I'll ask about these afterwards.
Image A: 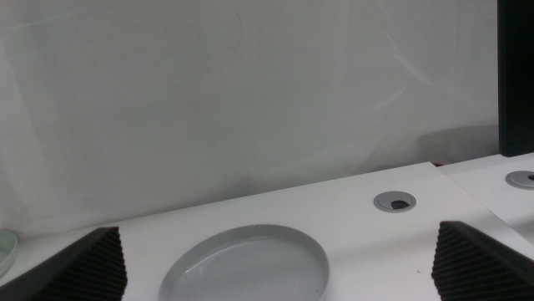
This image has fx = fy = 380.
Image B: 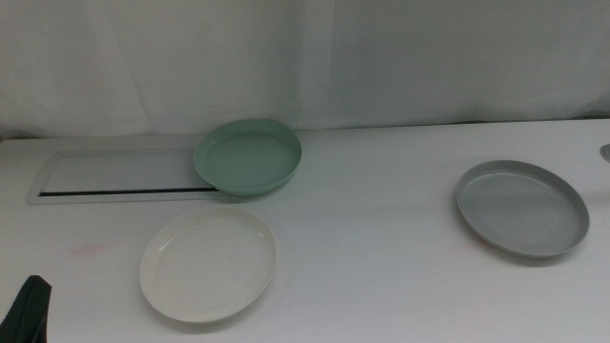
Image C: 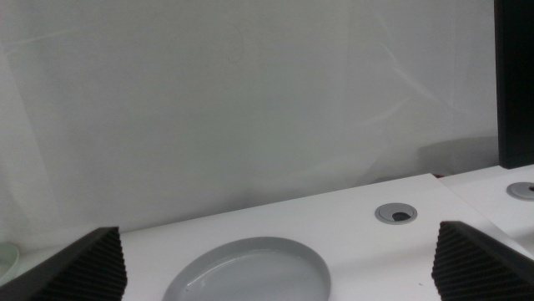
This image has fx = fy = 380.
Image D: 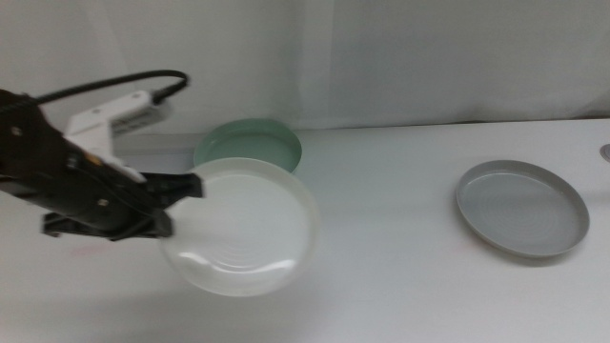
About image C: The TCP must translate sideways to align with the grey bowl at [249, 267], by 2.7 centimeters left.
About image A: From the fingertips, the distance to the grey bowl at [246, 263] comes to 35.4 centimeters.
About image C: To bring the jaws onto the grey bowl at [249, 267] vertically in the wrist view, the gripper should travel 22.6 centimeters down.
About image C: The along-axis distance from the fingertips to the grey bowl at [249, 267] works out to 29.2 centimeters.
